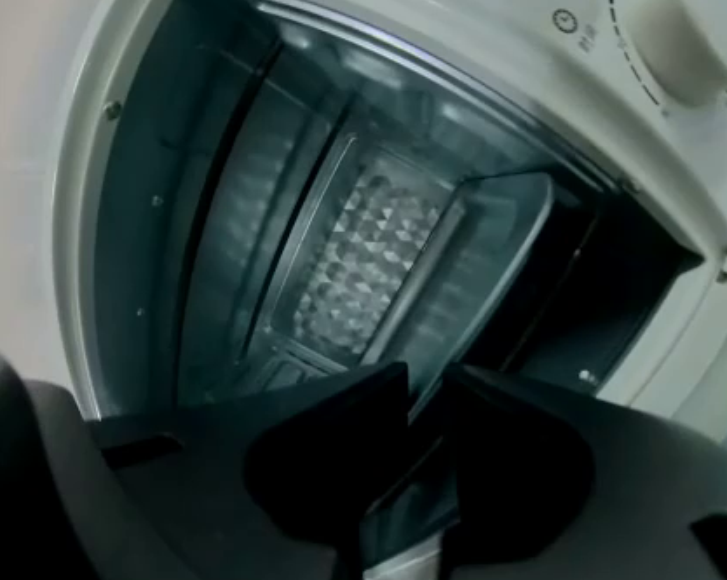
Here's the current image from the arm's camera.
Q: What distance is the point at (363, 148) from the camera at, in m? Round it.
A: Estimated at 0.27 m.
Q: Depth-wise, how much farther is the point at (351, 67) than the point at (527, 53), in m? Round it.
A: 0.05 m.
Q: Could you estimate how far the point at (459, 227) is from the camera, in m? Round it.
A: It's 0.26 m away.
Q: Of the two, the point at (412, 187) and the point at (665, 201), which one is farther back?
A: The point at (412, 187) is farther.
